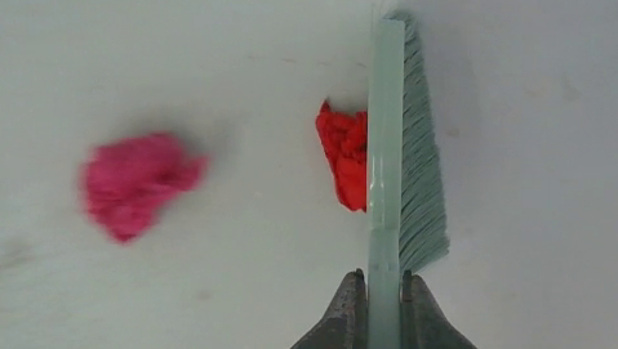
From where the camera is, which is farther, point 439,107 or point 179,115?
point 439,107

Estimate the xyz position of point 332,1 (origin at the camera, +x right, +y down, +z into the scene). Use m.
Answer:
(0.010, -0.069, 0.231)

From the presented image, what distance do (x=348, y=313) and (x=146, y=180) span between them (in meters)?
0.130

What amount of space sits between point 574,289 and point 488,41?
16.1 cm

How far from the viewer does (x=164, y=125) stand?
0.224 metres

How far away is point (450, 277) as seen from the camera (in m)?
0.281

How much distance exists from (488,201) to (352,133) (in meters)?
0.089

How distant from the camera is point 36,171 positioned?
8.45 inches

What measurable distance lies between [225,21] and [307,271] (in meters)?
0.112

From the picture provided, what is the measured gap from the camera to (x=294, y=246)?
25.1cm

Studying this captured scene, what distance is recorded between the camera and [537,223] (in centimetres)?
29.1

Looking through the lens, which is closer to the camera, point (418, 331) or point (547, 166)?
point (418, 331)

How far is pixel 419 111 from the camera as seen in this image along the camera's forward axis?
247 millimetres

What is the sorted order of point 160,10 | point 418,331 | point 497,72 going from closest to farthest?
point 418,331 → point 160,10 → point 497,72

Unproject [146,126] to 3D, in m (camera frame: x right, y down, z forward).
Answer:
(-0.060, -0.017, 0.222)

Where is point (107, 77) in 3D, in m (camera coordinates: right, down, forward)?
(-0.071, -0.034, 0.214)

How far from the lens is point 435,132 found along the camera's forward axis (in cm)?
25.7

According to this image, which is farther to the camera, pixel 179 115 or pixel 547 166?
pixel 547 166

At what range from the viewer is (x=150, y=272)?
23.5cm

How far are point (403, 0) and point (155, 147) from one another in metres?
0.118

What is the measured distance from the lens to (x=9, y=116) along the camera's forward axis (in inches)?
8.21

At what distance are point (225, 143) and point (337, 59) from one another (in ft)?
0.189

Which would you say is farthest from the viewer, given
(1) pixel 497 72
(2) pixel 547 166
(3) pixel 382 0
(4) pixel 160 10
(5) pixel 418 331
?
(2) pixel 547 166
